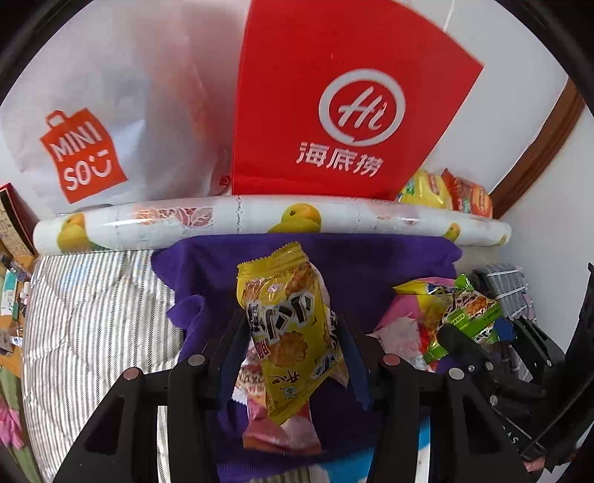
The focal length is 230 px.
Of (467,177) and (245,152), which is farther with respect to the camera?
(467,177)

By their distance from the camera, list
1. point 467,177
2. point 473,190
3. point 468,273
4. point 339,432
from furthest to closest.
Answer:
1. point 467,177
2. point 473,190
3. point 468,273
4. point 339,432

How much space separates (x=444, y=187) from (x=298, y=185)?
0.307 meters

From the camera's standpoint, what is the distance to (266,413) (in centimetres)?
12.0

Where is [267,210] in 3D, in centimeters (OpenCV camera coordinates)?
(-2.4, -4.4, 20.9)

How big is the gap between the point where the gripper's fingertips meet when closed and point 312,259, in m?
0.117

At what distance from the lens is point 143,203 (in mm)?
182

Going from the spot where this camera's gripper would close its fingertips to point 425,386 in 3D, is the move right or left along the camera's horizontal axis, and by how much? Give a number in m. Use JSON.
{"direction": "right", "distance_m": 0.046}

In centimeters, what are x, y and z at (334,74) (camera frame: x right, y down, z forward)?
(3.4, -15.0, 14.0)

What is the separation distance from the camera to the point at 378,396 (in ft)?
0.199

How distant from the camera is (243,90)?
147mm

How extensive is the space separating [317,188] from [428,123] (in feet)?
0.509

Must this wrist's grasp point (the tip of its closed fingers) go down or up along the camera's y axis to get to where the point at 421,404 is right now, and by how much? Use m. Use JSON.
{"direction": "down", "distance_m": 0.017}

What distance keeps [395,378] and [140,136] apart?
0.221 m

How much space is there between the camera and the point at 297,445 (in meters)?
0.111

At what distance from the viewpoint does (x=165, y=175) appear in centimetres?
18.5

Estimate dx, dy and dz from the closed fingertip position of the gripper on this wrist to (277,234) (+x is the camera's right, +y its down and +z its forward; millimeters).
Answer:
(-15, -57, 90)

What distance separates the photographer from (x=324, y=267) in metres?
0.248

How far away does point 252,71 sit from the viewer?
133mm

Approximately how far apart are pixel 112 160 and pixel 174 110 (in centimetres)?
7.0

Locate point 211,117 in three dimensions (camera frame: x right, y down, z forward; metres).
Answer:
(-0.089, -0.152, 0.202)

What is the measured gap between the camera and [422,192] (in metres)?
0.319

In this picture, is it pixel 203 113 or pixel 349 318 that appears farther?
pixel 203 113

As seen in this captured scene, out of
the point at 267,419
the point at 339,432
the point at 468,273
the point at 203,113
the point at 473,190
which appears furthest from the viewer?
the point at 473,190

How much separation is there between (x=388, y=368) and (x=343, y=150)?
21.0cm

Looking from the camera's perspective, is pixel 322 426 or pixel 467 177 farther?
pixel 467 177

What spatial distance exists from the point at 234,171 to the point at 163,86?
0.402ft
